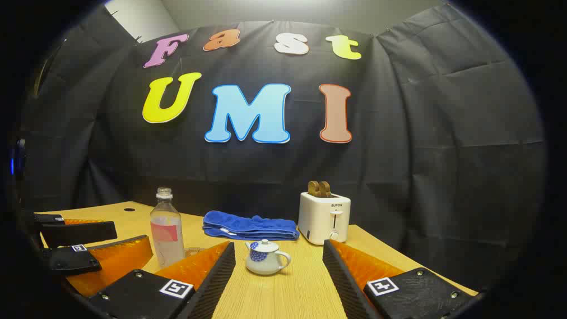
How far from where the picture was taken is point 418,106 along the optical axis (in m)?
0.41

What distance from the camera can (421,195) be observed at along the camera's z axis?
404 millimetres

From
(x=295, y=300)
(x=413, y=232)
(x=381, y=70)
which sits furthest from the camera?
(x=381, y=70)

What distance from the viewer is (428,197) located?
38.5cm

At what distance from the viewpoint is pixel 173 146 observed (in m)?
0.51

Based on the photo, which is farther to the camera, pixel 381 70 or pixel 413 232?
pixel 381 70

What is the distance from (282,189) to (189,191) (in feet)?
0.98

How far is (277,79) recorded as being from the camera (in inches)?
19.65

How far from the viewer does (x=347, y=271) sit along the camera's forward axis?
0.08m

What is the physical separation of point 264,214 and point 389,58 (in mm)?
728

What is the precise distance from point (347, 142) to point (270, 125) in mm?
223

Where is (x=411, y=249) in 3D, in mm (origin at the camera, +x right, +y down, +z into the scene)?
(426, 326, 407)

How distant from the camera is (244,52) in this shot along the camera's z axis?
500 mm

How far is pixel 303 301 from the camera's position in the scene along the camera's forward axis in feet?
0.53

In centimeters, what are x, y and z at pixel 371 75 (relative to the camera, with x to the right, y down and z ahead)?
(28.7, -31.1, 48.0)

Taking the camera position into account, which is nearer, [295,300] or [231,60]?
[295,300]

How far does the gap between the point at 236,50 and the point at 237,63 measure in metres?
0.07

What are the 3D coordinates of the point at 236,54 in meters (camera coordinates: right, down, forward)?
(-0.153, -0.406, 0.501)

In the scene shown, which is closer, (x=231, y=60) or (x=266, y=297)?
(x=266, y=297)

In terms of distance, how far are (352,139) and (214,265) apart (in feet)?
1.59

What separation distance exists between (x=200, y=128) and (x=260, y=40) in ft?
1.32

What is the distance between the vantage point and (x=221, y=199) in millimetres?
508

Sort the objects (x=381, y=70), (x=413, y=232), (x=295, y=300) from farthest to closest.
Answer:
(x=381, y=70), (x=413, y=232), (x=295, y=300)
